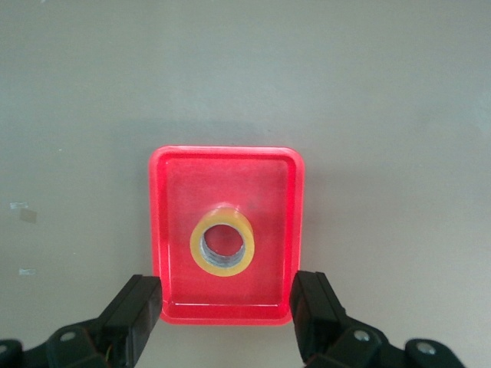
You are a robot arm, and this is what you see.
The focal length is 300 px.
### What does the tape located at (x=219, y=264) measure across (cm)? Roughly is fine.
Looks like 11 centimeters.

### Set the gripper width for the red plastic tray located at (x=256, y=180): how wide is it (cm)? Roughly is fine.
Roughly 26 centimeters.

### Measure how far the red plastic tray located at (x=256, y=180) and the tape located at (x=219, y=264) are from each other. In cm, please. Roughly is fine.
roughly 16 centimeters

